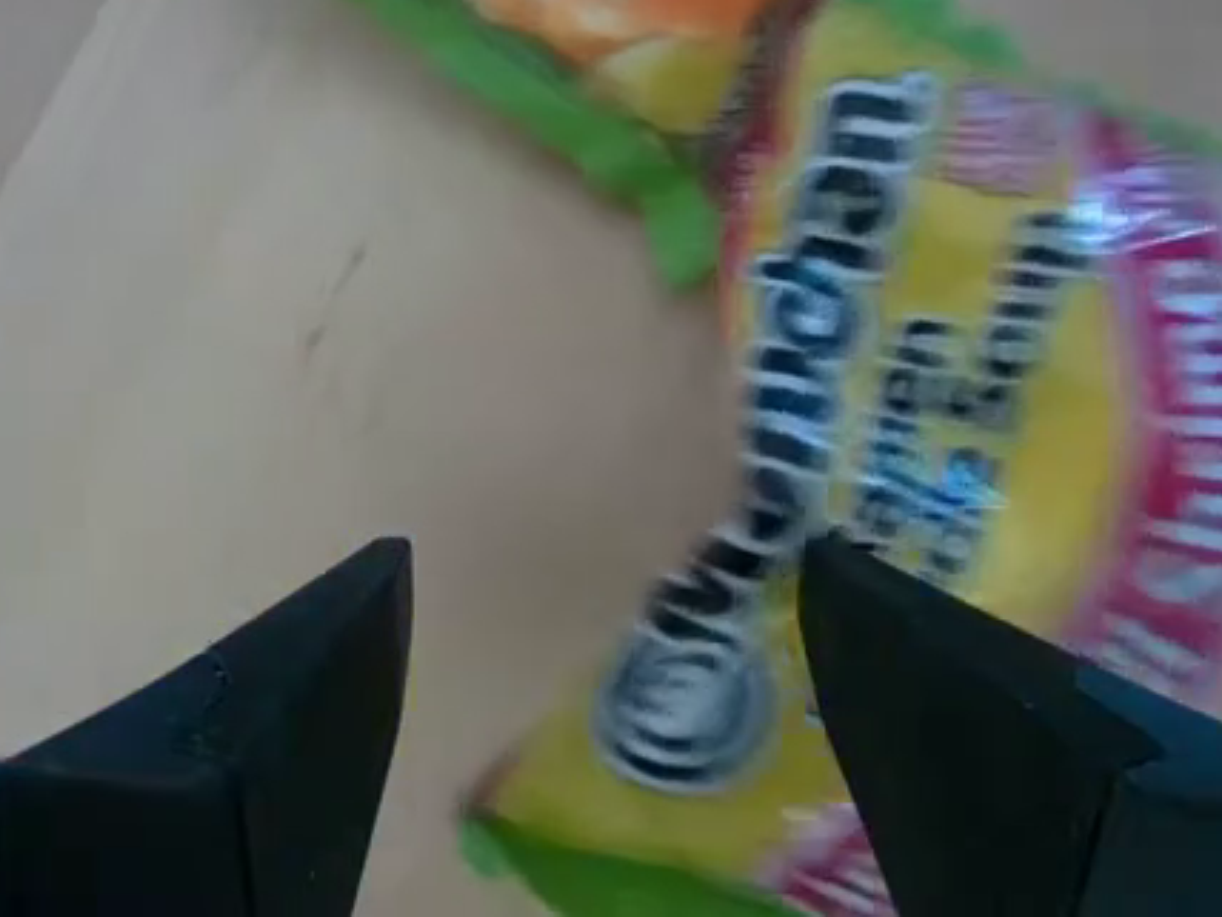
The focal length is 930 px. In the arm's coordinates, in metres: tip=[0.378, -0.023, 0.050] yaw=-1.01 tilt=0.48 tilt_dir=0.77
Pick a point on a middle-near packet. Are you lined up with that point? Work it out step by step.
Middle-near packet: pixel (937, 461)
Spot straight below the gripper: (609, 555)
Error right in the picture ≈ 0.043 m
Error up in the picture ≈ 0.013 m
Picture right, in the arm's axes = (cos(yaw), sin(yaw)) = (cos(-1.01), sin(-1.01)) = (0.532, -0.847)
Picture up, in the arm's axes = (-sin(yaw), cos(yaw)) = (0.847, 0.532)
Move = error right · picture right + error up · picture up = 0.043 · (0.532, -0.847) + 0.013 · (0.847, 0.532) = (0.034, -0.030) m
Target = tip + move = (0.378, -0.023) + (0.034, -0.030) = (0.412, -0.053) m
Distance to move = √(0.034² + (-0.030)²) = 0.045 m
Lined up (within 0.02 m)? 0.045 ≥ 0.02, so no
